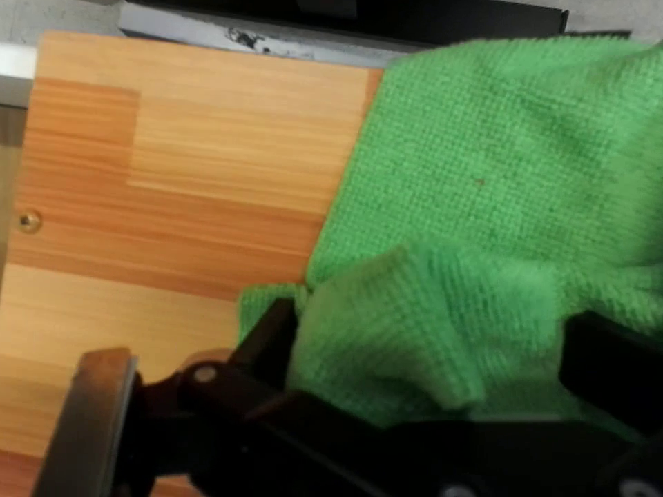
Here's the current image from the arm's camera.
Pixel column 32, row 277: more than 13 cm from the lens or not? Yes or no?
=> yes
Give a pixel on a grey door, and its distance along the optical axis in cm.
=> can't see any grey door
